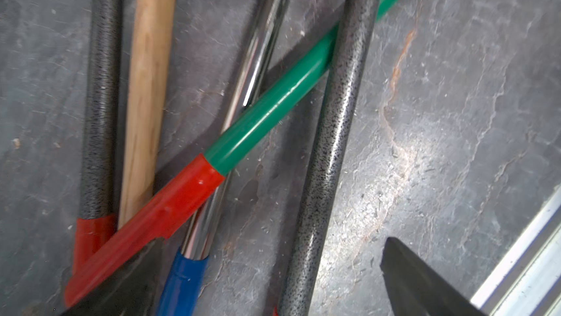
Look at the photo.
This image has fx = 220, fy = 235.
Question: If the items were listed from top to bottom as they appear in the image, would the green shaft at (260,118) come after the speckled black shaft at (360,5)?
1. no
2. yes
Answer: 2.

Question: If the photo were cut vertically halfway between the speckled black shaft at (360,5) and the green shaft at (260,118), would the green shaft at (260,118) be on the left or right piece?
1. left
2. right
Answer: 1.

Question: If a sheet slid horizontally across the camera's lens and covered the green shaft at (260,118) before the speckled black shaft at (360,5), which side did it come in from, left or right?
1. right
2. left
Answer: 2.

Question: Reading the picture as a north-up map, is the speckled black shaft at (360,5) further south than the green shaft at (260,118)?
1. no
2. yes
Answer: 1.

